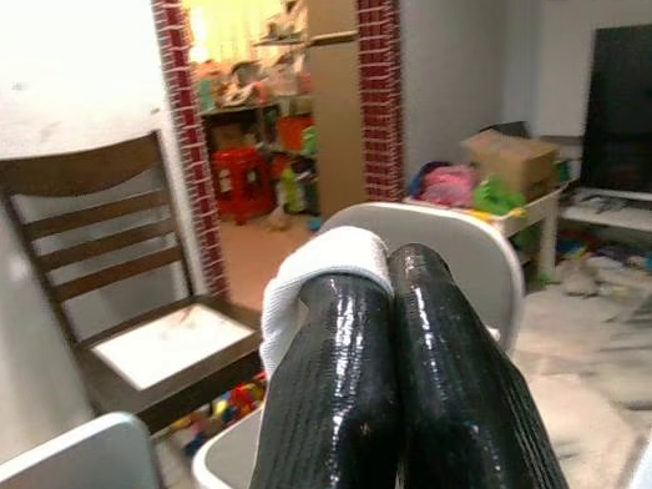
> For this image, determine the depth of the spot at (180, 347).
110.0 centimetres
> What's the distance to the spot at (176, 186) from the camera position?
137.0 centimetres
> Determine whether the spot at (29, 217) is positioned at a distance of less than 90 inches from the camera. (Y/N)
Y
